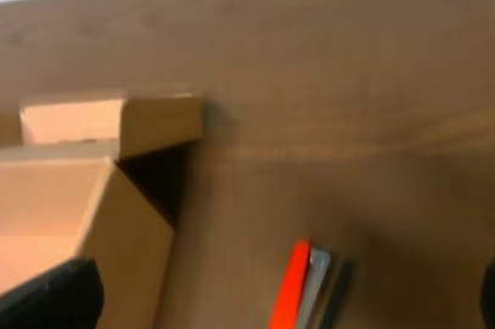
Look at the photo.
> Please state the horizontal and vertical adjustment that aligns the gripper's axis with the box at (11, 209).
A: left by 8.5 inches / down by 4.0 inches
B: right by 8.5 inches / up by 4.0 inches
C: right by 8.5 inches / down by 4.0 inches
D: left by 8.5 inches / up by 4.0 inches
A
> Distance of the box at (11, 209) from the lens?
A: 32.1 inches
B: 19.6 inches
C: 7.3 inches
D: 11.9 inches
D
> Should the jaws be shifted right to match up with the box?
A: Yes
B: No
B
